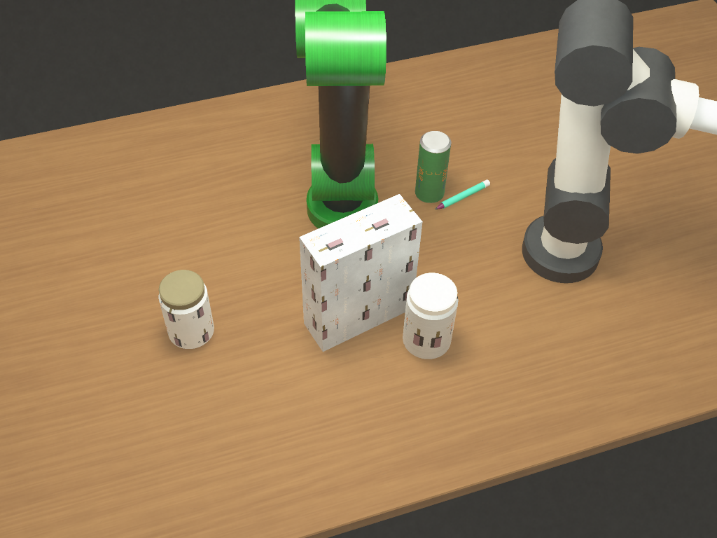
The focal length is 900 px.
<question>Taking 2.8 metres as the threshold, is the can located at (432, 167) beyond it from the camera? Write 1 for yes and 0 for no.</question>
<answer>0</answer>
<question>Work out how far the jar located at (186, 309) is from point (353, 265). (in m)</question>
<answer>around 0.26 metres</answer>
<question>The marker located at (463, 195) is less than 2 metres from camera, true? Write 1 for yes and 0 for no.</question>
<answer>1</answer>
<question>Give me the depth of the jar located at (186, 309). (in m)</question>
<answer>around 1.33 metres</answer>
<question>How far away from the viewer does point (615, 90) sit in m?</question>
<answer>around 1.19 metres</answer>
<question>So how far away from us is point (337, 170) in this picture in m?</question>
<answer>around 1.44 metres</answer>
